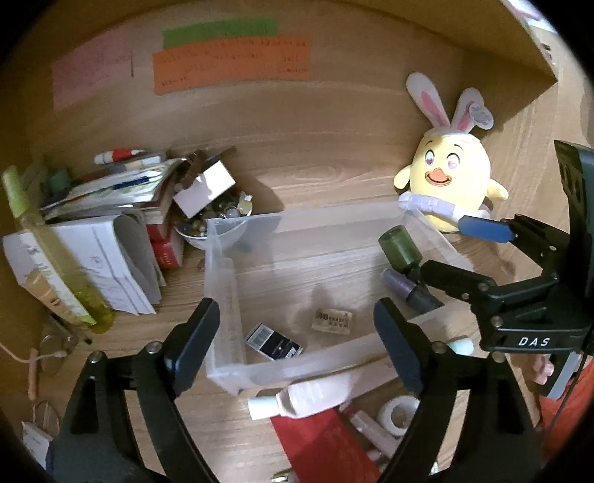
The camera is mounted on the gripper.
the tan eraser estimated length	0.042 meters
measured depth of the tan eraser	0.219 meters
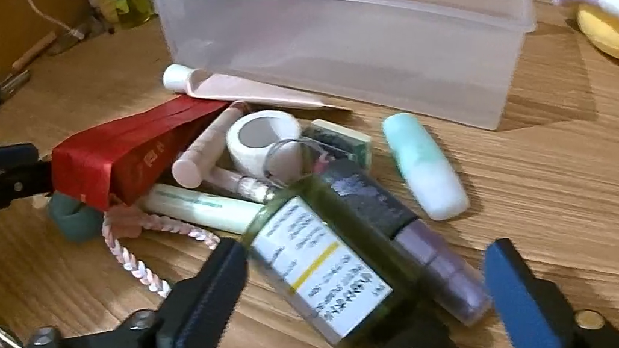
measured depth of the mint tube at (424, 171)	0.179 meters
